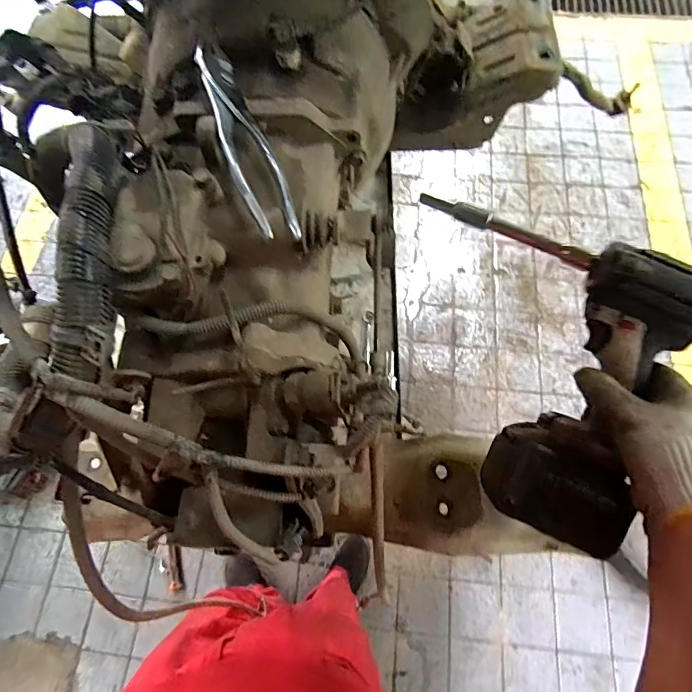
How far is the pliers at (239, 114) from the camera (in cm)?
33.4
